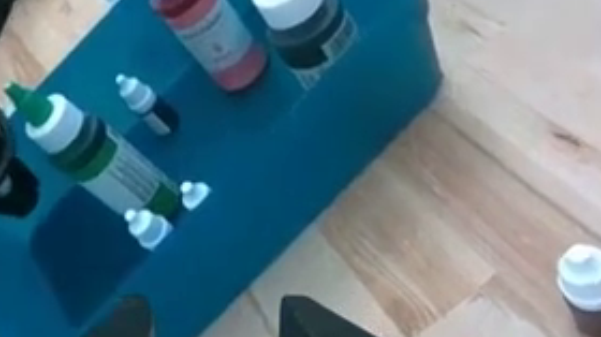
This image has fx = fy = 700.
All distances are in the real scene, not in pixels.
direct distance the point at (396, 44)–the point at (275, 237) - 10.3 cm.
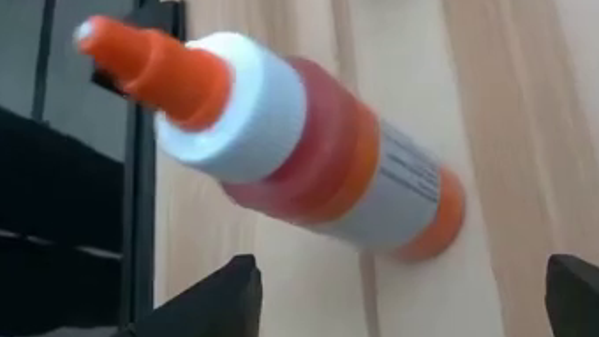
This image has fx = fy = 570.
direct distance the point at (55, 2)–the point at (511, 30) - 224.1 cm.
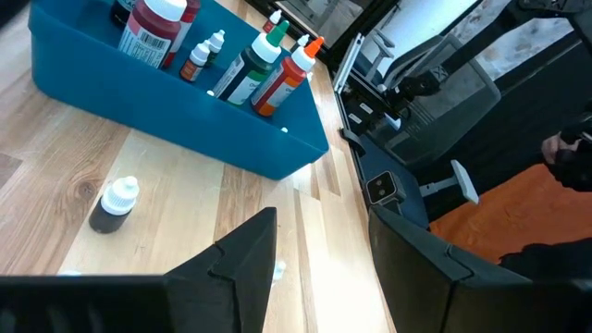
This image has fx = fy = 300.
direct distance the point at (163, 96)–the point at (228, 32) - 19.2 cm.
